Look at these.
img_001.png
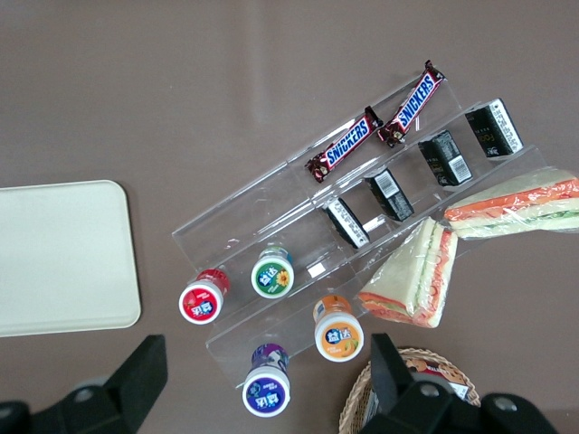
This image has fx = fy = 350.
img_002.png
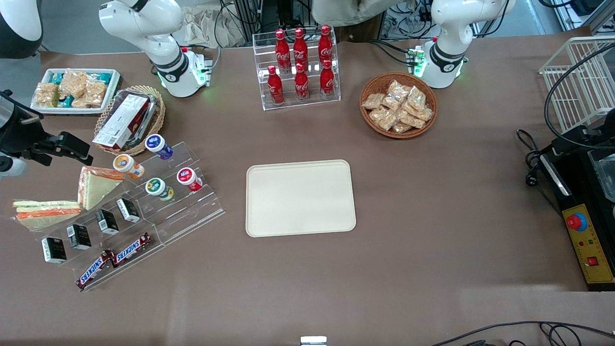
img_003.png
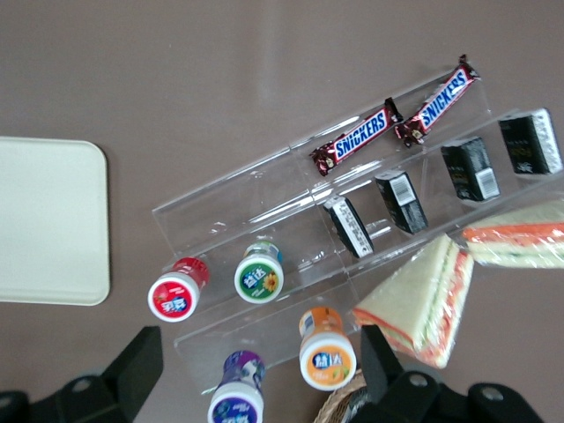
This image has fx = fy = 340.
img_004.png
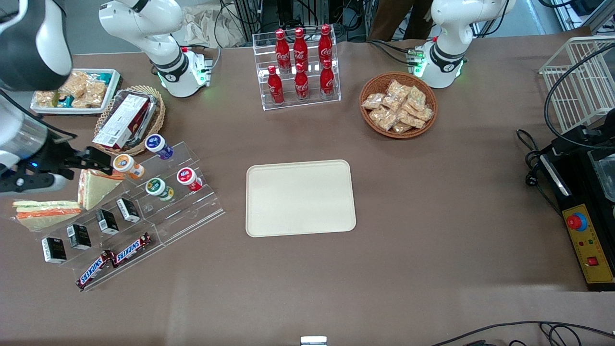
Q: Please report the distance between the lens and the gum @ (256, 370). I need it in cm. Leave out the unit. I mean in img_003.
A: 39.0
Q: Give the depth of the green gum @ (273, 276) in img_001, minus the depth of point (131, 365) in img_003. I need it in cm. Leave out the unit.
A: 33.8
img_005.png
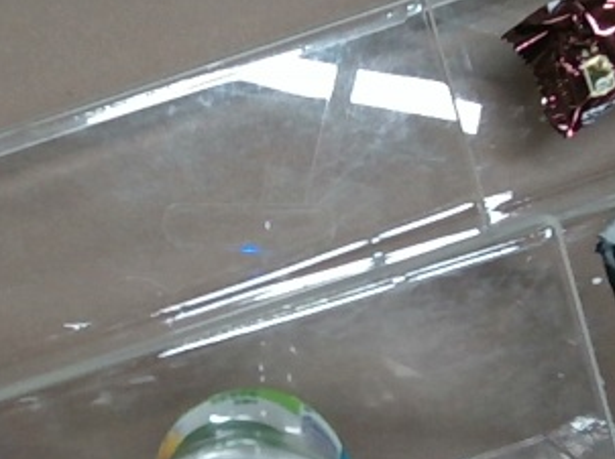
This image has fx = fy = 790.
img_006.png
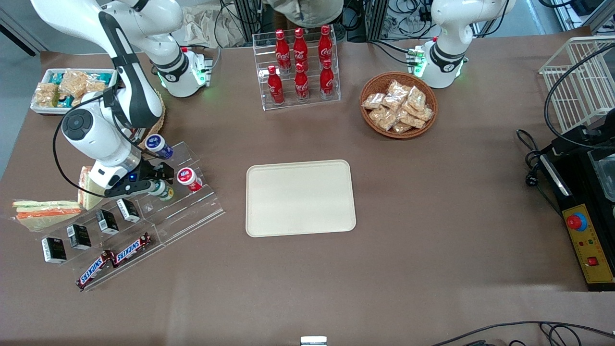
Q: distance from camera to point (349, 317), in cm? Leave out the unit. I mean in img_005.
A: 29.1
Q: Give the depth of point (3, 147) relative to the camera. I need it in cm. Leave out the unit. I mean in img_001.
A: 59.9
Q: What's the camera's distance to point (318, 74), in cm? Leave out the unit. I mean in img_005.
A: 29.5
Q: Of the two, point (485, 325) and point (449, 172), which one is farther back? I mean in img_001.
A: point (485, 325)
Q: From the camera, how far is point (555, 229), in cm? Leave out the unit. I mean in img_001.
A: 38.0
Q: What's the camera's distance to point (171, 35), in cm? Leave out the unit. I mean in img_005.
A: 29.4
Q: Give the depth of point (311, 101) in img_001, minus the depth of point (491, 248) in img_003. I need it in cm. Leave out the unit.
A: 21.8
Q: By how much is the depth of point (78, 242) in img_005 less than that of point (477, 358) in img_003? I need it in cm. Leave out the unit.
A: 27.5
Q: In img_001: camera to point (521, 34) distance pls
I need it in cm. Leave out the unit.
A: 57.2
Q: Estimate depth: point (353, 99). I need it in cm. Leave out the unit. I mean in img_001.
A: 58.6
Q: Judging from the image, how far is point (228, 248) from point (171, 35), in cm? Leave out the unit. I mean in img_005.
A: 8.1
